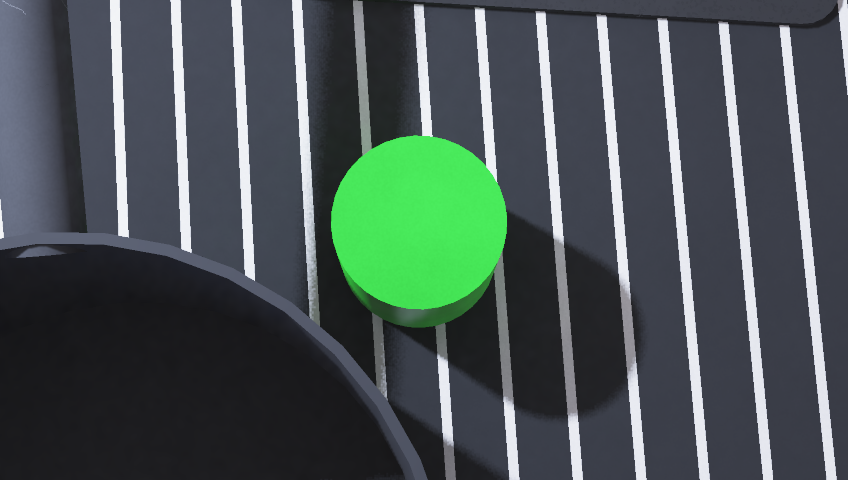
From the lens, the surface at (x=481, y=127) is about 523 mm away.
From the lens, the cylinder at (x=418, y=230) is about 460 mm away.
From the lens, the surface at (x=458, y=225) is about 460 mm away.
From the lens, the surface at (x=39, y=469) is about 501 mm away.
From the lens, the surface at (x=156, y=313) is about 509 mm away.
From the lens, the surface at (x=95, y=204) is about 518 mm away.
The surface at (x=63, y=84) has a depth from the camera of 405 mm.
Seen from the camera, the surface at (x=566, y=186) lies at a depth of 520 mm.
